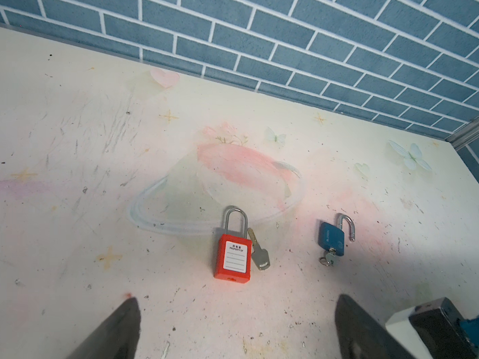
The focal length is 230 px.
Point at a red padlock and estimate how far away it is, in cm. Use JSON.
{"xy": [234, 246], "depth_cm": 27.4}
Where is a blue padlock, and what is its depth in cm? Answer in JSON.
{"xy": [331, 234], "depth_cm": 33.7}
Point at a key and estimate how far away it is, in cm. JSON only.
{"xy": [259, 254], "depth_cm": 30.0}
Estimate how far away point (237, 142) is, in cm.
39.4
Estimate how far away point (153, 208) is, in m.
0.289
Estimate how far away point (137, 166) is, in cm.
31.2
